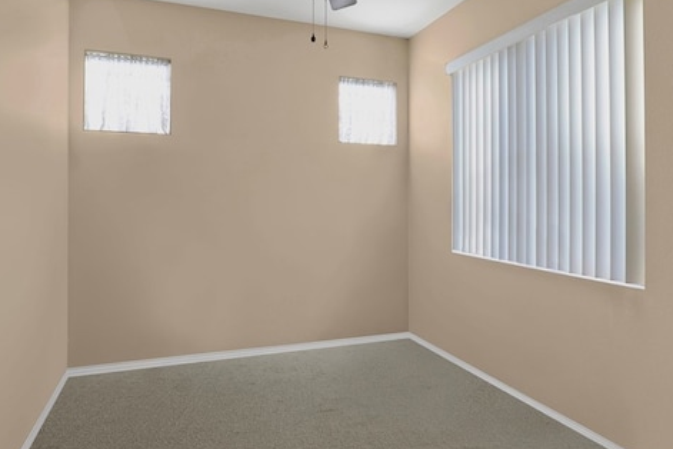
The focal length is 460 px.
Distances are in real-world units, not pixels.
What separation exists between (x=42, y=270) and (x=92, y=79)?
1.53 metres

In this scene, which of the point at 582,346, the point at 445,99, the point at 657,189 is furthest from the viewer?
the point at 445,99

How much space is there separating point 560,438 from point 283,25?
11.8 ft

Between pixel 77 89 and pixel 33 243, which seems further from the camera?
pixel 77 89

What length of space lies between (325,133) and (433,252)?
144 centimetres

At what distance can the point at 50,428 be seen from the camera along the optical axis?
2719 millimetres

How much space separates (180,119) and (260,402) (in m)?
2.21

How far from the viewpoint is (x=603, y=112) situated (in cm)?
236

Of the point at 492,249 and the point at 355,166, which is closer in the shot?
the point at 492,249

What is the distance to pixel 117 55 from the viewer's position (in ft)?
11.5

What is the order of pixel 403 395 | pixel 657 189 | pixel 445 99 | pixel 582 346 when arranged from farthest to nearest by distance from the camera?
pixel 445 99, pixel 403 395, pixel 582 346, pixel 657 189

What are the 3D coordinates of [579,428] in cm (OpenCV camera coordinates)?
(135, 112, 256)

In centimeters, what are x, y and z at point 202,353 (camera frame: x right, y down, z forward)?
(-108, 104, 382)

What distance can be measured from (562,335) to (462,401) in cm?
77

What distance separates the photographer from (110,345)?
141 inches

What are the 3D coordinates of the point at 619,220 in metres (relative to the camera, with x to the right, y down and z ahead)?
(1.46, -0.02, 2.31)

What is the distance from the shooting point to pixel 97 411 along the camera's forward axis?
116 inches

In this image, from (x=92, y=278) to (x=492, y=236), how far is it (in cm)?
300

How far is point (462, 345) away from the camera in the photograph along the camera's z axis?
11.9ft

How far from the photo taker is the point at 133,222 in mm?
3580

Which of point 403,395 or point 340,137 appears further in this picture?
point 340,137

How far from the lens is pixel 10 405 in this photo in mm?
2286

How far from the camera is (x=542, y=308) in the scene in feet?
9.25
